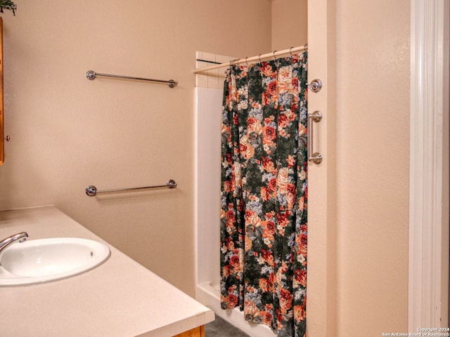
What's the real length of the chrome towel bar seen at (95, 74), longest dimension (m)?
0.63 m
